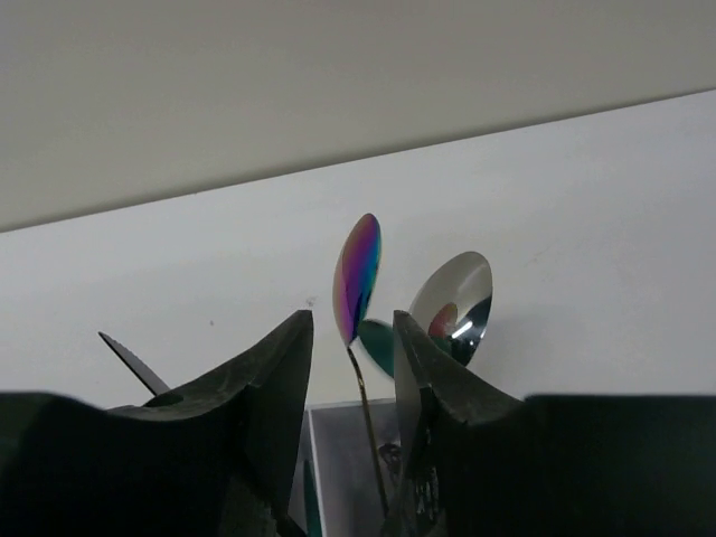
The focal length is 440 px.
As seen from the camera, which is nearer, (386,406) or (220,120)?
(386,406)

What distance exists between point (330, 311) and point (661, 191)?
0.298 meters

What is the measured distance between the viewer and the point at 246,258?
0.379 meters

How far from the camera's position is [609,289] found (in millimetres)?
330

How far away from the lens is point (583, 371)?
301 mm

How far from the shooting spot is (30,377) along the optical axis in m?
0.343

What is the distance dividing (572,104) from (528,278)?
0.190 meters

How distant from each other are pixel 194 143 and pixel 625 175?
37.8 centimetres

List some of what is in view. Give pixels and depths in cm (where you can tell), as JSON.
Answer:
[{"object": "silver spoon", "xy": [453, 304], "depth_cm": 19.8}, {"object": "iridescent spoon", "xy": [358, 276]}]

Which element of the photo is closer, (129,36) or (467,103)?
(129,36)

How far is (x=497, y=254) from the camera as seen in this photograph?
35.6 centimetres

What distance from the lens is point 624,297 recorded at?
325 mm

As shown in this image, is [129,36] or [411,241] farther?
[411,241]

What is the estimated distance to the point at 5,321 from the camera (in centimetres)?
37.3

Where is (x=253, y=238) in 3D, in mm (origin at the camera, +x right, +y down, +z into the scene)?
(-101, -23, 389)

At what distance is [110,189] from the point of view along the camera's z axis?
0.405 meters

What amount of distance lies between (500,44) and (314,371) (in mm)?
291

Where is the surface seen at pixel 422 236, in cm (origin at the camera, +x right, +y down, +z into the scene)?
(4.6, -2.4, 37.2)
